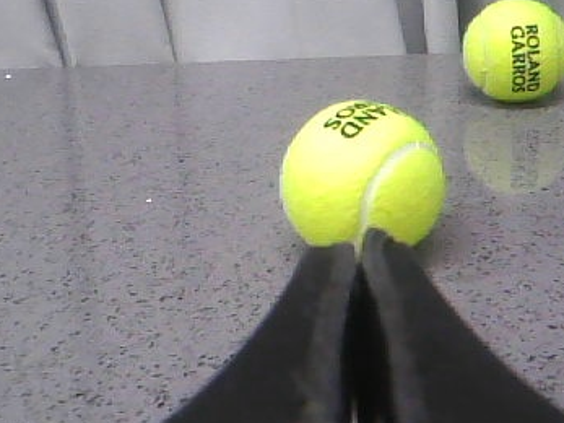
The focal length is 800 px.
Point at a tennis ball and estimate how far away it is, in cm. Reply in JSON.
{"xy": [363, 170], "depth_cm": 30.5}
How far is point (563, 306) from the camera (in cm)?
29.9
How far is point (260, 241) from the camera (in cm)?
36.4
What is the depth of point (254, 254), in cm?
35.2
